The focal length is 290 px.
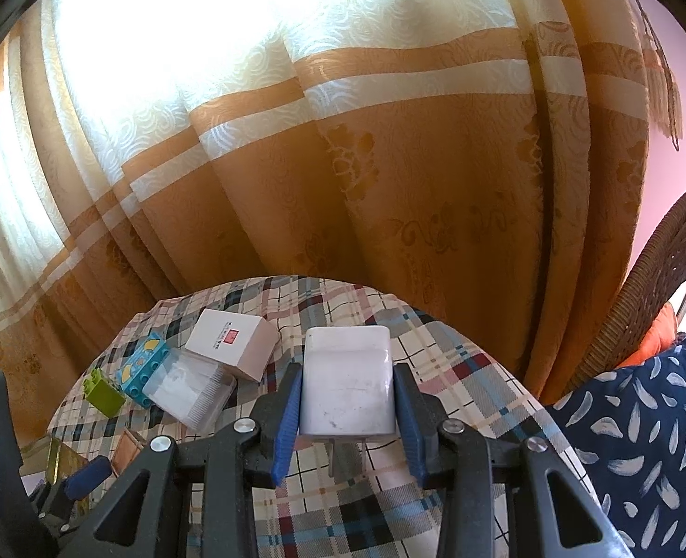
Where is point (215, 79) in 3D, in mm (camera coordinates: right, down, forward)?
(-138, -219, 233)

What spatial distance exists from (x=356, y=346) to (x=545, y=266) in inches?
11.27

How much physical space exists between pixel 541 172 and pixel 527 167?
1.7 centimetres

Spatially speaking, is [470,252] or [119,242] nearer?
[470,252]

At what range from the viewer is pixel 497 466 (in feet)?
0.19

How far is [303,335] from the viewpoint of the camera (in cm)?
19.8

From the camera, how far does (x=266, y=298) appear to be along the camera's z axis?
246 millimetres

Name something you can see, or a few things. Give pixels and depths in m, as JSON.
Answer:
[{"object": "white plug adapter", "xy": [346, 386], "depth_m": 0.104}]

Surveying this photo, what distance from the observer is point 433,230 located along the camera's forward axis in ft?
1.10

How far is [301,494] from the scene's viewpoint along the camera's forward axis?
11.3cm

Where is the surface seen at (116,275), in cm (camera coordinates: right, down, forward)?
(-44.4, -1.5, 43.3)

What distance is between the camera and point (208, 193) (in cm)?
37.5

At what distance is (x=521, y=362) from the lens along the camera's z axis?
1.220 ft

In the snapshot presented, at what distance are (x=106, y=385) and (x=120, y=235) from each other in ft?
1.11

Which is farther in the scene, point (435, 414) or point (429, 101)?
point (429, 101)

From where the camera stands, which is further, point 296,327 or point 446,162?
point 446,162

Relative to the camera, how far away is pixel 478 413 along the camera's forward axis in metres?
0.11

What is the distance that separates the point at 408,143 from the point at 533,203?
14.4cm
